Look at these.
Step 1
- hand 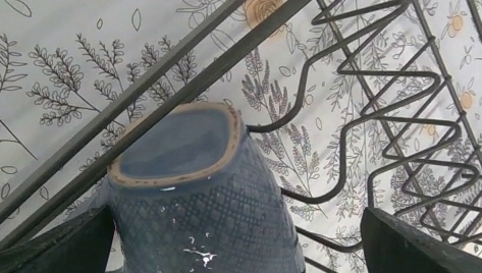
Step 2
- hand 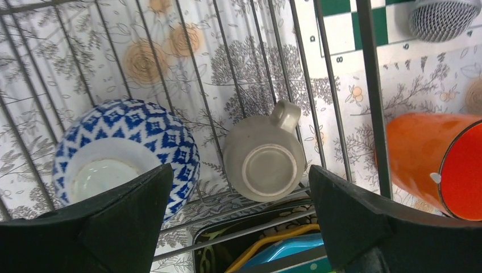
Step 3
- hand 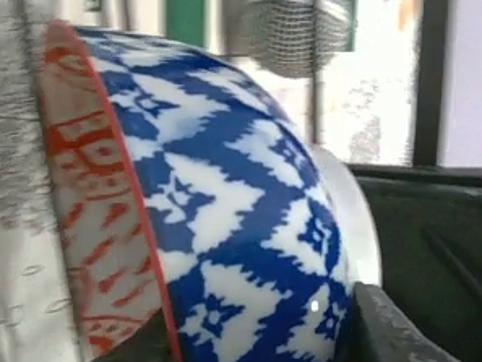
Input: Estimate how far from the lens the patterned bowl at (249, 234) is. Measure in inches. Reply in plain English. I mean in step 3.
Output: The distance between the lens and the patterned bowl at (249, 234) is 4.4 in.
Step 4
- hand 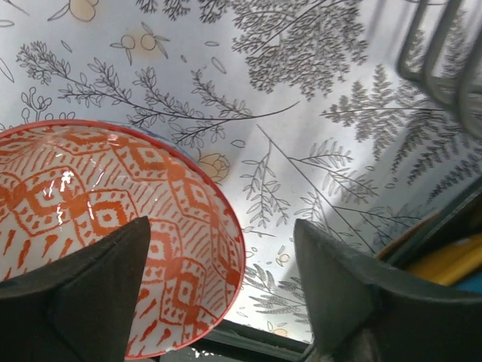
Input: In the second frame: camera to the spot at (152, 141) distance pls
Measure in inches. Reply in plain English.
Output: Along the camera's viewing axis, the spot at (152, 141) is 6.9 in out.
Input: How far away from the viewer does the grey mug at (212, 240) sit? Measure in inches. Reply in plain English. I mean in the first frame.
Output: The distance between the lens and the grey mug at (212, 240) is 5.2 in.
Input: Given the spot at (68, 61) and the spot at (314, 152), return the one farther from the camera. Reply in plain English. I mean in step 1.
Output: Measured from the camera, the farther of the spot at (68, 61) and the spot at (314, 152) is the spot at (314, 152).
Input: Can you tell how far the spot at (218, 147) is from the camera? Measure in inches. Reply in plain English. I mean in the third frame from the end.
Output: The estimated depth of the spot at (218, 147) from the camera is 9.7 in.
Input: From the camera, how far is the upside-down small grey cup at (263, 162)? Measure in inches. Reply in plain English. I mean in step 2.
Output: The upside-down small grey cup at (263, 162) appears at a camera distance of 6.9 in.
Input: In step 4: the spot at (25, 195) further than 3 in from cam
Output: yes
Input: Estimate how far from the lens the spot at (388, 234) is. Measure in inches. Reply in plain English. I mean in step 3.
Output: The spot at (388, 234) lies at roughly 7.0 in from the camera.
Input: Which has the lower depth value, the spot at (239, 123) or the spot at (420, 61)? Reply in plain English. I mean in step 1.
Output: When the spot at (239, 123) and the spot at (420, 61) are compared by distance to the camera, the closer is the spot at (239, 123).
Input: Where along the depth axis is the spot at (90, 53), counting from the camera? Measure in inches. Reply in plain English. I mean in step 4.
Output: The z-distance from the camera to the spot at (90, 53) is 5.7 in.
